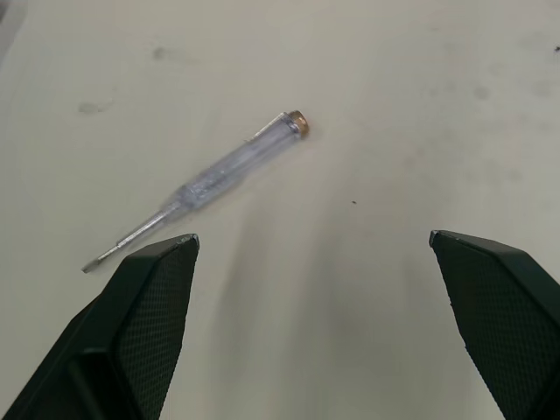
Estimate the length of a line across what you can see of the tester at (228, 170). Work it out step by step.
Real size ≈ 13.5 cm
Edges: (92, 270), (303, 117)
Size in pixels = √((303 − 92)² + (270 − 117)²) = 261 px
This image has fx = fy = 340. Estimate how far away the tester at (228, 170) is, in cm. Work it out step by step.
Depth = focal length × real size / size in pixels = 340 × 13.5 / 261 = 17.6 cm
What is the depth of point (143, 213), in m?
0.183
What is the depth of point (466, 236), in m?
0.092
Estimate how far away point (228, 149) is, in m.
0.185
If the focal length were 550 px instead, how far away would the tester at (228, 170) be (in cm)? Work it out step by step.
Depth = focal length × real size / size in pixels = 550 × 13.5 / 261 = 28.4 cm
